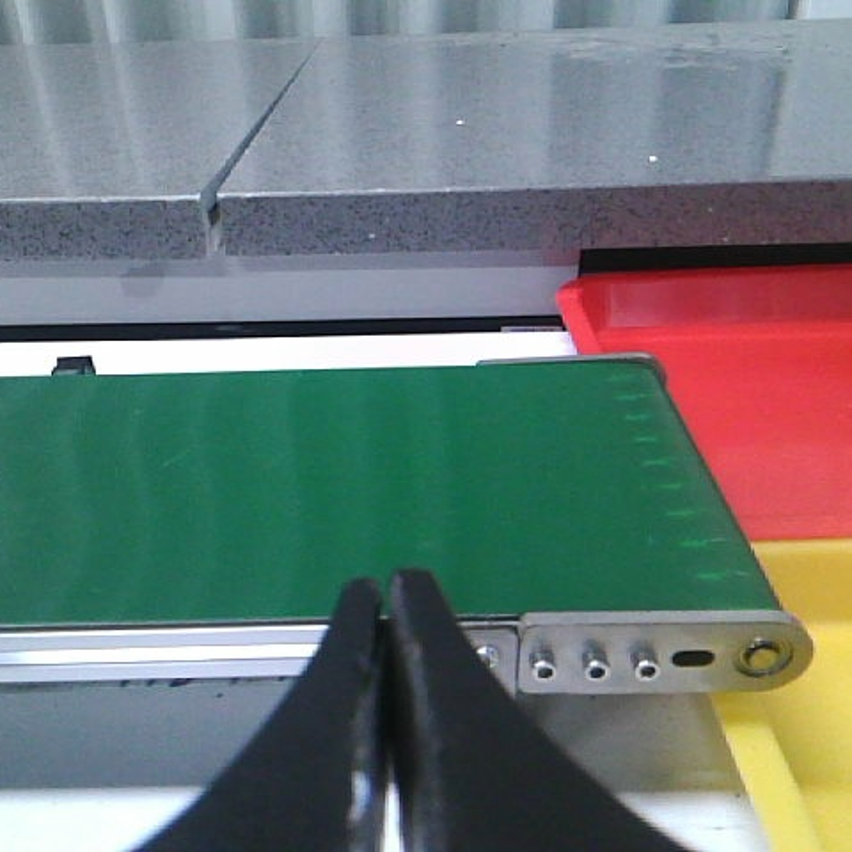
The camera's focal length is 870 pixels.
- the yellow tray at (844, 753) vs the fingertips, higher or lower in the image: Lower
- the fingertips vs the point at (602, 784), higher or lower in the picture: Higher
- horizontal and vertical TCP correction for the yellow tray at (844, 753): Right 0.147 metres, down 0.135 metres
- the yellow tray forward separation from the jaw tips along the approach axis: 0.131 metres
